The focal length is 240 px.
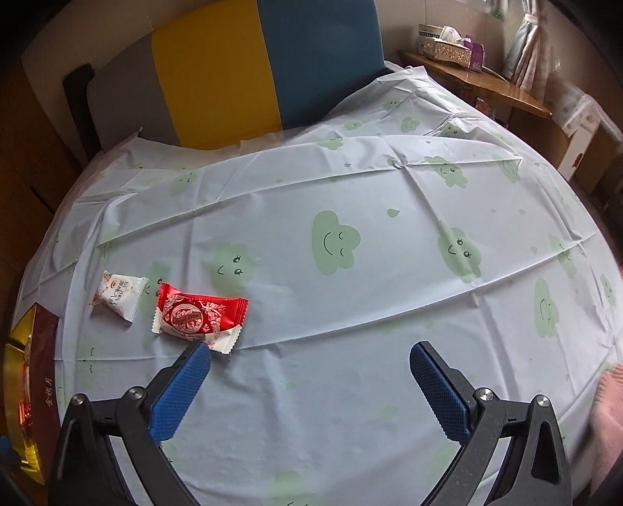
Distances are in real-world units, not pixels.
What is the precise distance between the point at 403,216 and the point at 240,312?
7.01 inches

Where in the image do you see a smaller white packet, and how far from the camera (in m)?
[119,294], 0.199 m

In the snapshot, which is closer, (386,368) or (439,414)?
(439,414)

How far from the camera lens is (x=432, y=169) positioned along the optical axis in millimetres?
252

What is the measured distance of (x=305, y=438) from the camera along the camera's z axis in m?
0.140

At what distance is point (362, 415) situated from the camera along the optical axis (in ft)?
0.475

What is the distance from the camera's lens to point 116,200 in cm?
31.2

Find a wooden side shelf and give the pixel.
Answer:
(471, 82)

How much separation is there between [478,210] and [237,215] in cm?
27.1

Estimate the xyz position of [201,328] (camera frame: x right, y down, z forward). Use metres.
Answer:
(-0.088, 0.046, 0.176)

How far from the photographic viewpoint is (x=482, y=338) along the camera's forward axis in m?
0.157

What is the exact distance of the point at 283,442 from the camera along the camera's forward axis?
0.139 m

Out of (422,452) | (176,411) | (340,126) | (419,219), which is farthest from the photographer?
(340,126)

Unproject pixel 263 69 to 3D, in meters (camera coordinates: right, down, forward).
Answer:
(-0.145, -0.628, 0.532)

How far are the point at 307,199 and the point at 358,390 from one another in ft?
0.622

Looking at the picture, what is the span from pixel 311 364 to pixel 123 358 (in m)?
0.191

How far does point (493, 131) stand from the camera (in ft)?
1.024

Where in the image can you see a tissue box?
(444, 45)

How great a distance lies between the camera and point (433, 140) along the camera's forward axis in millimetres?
286

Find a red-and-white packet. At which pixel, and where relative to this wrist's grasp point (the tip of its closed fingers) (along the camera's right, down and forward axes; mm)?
(199, 317), offset (-92, 1, 50)

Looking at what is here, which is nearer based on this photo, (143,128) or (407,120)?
(407,120)
